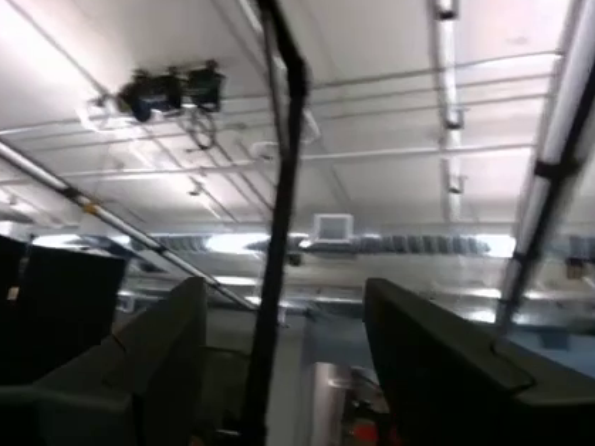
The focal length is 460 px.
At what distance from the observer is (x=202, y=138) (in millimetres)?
3037

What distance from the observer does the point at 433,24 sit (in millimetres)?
2139

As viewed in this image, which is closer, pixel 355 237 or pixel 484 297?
pixel 355 237

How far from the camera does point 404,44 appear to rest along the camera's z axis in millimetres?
2273

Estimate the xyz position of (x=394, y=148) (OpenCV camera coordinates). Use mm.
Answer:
(619, -489, 3098)

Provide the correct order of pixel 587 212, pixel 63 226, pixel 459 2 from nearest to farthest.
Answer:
1. pixel 459 2
2. pixel 587 212
3. pixel 63 226

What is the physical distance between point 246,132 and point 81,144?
4.082 feet

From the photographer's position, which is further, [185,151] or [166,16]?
[185,151]

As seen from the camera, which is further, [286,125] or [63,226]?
[63,226]

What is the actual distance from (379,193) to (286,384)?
2.709 metres

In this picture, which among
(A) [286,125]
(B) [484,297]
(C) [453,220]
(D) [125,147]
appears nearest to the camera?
(A) [286,125]

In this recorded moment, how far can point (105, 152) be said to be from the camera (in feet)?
10.618

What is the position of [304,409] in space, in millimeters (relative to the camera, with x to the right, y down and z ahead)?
(63, 2070, 5154)

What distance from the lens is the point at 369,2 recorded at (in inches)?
80.68

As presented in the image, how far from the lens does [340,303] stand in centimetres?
564.9

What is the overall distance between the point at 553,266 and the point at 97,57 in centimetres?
412.2

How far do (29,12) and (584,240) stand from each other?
419.1 centimetres

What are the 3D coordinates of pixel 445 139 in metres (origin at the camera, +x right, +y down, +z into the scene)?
(0.896, -0.514, 2.950)

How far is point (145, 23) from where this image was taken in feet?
7.016

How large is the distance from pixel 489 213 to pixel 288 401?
9.694 ft

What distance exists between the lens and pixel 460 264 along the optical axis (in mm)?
4559

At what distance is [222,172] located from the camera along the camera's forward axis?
11.196ft

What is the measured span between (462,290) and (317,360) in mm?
1763
